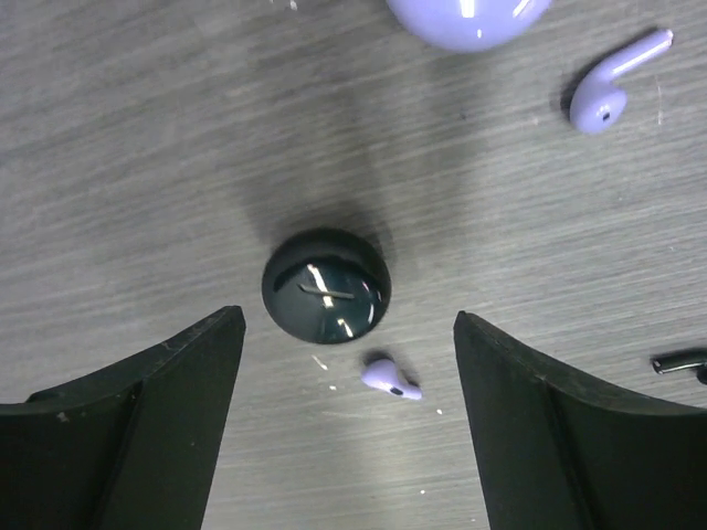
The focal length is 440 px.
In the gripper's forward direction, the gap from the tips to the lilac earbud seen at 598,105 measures 3.4 centimeters.
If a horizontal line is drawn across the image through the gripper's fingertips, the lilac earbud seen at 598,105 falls above it.
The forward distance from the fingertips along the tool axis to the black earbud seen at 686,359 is 0.7 centimeters.
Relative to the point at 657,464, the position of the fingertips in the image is higher.
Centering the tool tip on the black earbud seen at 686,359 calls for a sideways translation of 14.8 centimeters to the right.
